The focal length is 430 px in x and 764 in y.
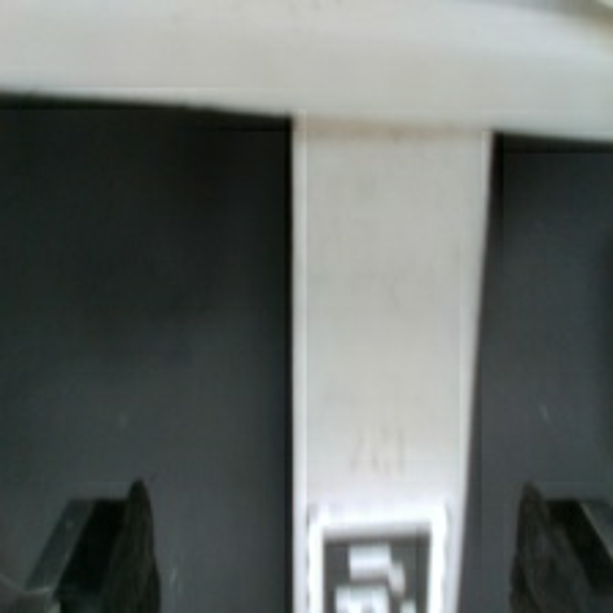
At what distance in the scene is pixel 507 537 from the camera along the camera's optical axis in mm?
119

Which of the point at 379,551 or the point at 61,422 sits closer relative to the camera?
the point at 379,551

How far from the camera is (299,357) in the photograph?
72mm

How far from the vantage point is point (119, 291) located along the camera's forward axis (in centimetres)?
9.9

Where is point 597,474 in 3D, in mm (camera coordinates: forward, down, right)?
(117, 26, 77)

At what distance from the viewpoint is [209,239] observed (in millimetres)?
98

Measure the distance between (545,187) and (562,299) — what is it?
17 mm

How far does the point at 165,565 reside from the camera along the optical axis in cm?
11.3

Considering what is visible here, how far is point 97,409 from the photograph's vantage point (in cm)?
10.4

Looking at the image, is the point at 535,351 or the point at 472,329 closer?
the point at 472,329

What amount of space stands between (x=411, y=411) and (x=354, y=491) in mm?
13

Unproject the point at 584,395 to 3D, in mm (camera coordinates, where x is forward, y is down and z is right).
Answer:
(112, 14, 71)

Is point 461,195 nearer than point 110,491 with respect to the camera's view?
Yes

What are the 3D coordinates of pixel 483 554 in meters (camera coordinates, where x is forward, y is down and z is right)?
(0.119, 0.039, 0.047)

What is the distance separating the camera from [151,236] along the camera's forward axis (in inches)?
3.82

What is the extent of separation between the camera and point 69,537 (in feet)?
0.233

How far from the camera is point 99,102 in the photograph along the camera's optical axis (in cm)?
9.1

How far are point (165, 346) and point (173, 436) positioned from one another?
0.014m

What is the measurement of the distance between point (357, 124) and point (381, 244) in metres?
0.012

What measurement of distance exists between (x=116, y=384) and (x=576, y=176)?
0.111 m

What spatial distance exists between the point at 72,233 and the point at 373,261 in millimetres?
68
